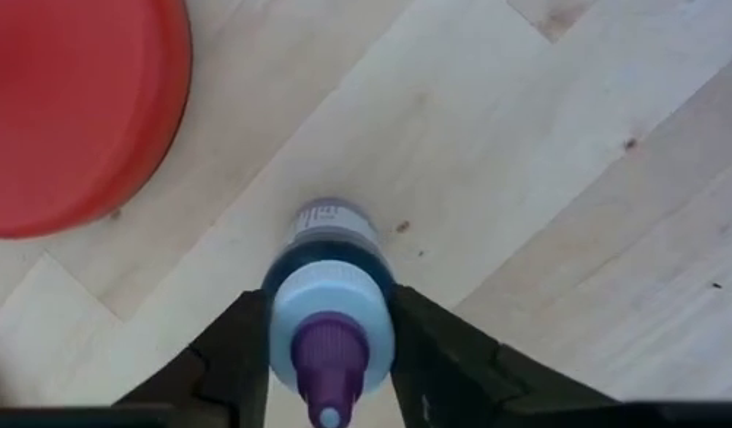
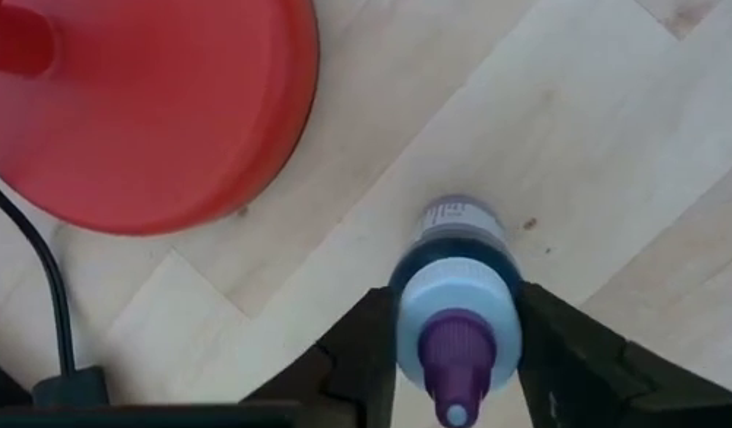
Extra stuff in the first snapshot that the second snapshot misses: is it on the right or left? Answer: Right
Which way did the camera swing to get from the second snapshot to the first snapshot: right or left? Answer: Right
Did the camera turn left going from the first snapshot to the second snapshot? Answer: Yes
